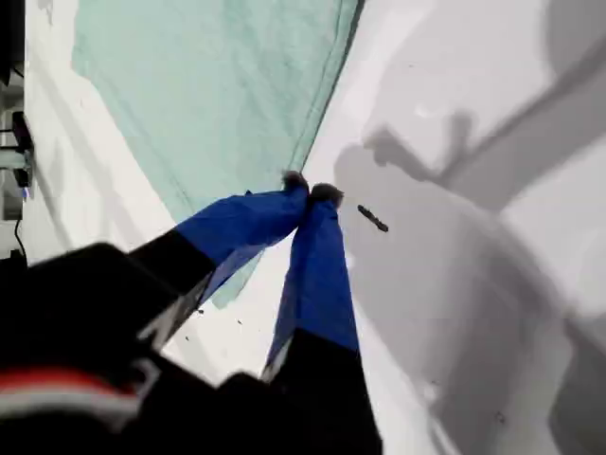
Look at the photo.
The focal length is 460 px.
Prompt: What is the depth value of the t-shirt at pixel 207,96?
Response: around 24.2 centimetres

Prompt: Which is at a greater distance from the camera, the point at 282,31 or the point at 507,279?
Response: the point at 282,31

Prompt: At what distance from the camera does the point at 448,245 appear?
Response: around 15.8 centimetres

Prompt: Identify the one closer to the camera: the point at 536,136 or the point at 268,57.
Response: the point at 536,136

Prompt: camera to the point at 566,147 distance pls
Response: around 12.2 centimetres

